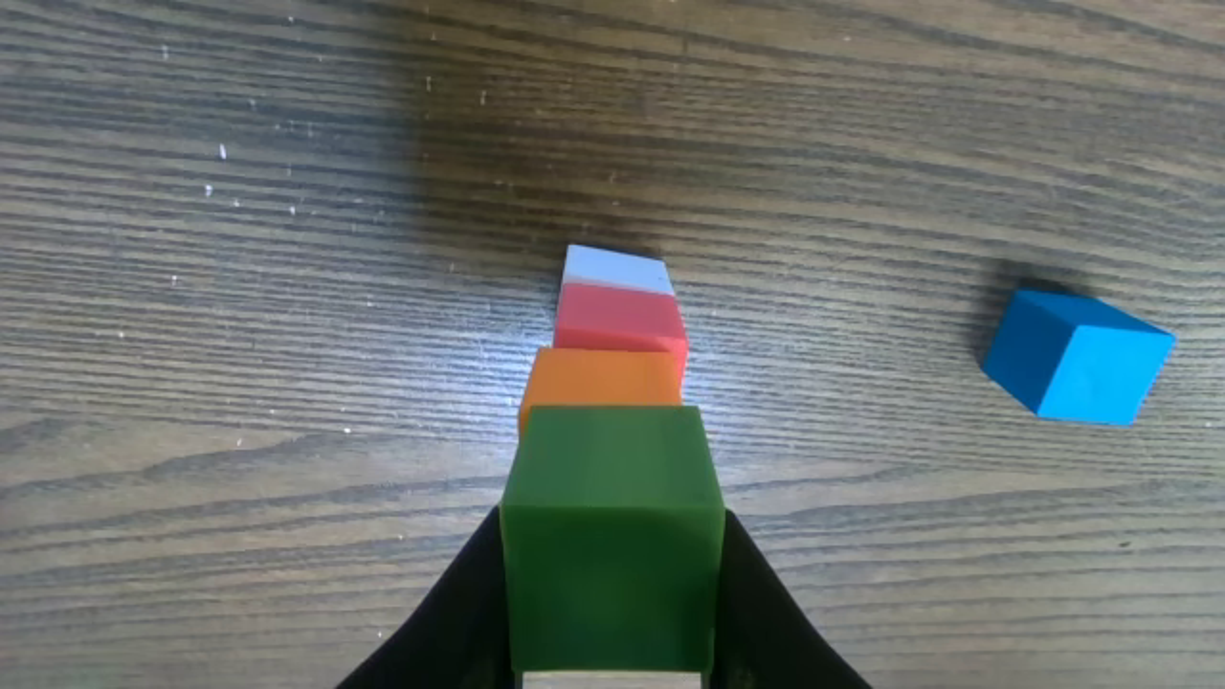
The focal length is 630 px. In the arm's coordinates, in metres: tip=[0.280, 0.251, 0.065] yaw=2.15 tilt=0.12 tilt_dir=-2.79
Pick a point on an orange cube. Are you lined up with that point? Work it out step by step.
Orange cube: at (603, 376)
Where the gripper would land: (611, 543)
Offset right in the picture ≈ -0.001 m
Offset up in the picture ≈ 0.024 m
Picture right, in the arm's axes = (cos(yaw), sin(yaw)) = (cos(2.15), sin(2.15)) = (-0.547, 0.837)
Picture up, in the arm's axes = (-sin(yaw), cos(yaw)) = (-0.837, -0.547)
Move = offset right · picture right + offset up · picture up = -0.001 · (-0.547, 0.837) + 0.024 · (-0.837, -0.547) = (-0.020, -0.014) m
Goal = tip + move = (0.280, 0.251) + (-0.020, -0.014) = (0.260, 0.237) m
Distance to move = √((-0.020)² + (-0.014)²) = 0.024 m
Lined up (within 0.02 m)? 0.024 ≥ 0.02, so no
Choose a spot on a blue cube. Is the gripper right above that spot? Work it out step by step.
Blue cube: at (1076, 358)
Where the gripper would land: (611, 543)
Offset right in the picture ≈ 0.115 m
Offset up in the picture ≈ 0.010 m
Picture right, in the arm's axes = (cos(yaw), sin(yaw)) = (cos(2.15), sin(2.15)) = (-0.547, 0.837)
Picture up, in the arm's axes = (-sin(yaw), cos(yaw)) = (-0.837, -0.547)
Move = offset right · picture right + offset up · picture up = 0.115 · (-0.547, 0.837) + 0.010 · (-0.837, -0.547) = (-0.071, 0.091) m
Goal = tip + move = (0.280, 0.251) + (-0.071, 0.091) = (0.209, 0.342) m
Distance to move = √((-0.071)² + 0.091²) = 0.115 m
Lined up (within 0.02 m)? 0.115 ≥ 0.02, so no
